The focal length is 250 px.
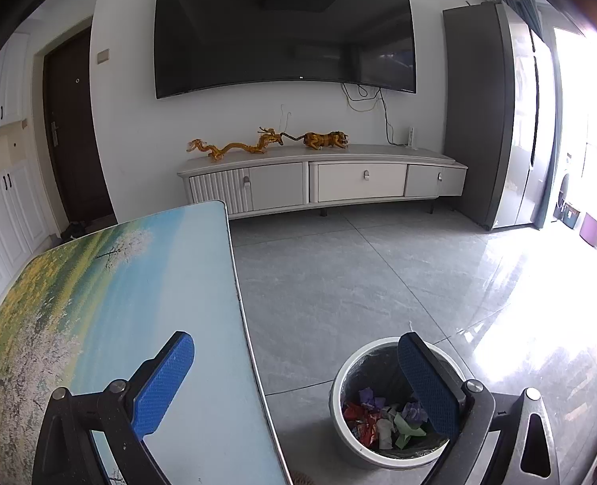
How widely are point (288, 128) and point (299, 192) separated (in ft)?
1.365

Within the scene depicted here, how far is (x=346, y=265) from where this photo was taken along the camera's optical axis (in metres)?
1.050

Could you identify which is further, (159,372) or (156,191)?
(156,191)

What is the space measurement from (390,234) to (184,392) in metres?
1.287

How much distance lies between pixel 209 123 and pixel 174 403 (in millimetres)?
1372

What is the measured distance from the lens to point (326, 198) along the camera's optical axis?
1304mm

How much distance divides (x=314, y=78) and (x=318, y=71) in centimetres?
5.4

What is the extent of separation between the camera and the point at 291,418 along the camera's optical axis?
494 mm

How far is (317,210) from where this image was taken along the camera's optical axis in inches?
60.44

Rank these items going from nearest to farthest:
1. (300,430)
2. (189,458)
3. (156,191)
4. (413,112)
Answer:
(189,458)
(300,430)
(156,191)
(413,112)

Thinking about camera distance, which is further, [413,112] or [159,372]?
[413,112]

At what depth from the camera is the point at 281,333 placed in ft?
2.436

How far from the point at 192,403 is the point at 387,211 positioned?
158.0cm

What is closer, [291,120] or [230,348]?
[230,348]

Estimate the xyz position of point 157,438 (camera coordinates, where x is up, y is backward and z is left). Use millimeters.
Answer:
(-139, -111, 104)

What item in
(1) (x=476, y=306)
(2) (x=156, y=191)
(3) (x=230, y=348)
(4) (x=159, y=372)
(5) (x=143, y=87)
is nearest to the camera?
(4) (x=159, y=372)

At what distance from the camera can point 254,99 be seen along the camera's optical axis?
3.868 feet

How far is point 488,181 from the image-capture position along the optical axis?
125.7 cm

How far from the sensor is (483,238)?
1261 mm

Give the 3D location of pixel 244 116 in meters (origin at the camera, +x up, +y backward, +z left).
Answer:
(0.706, -1.215, 0.298)

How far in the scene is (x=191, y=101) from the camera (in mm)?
1094

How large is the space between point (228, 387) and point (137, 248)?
0.296m

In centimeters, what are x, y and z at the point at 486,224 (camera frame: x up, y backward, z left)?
(16.1, -134.6, -131.8)
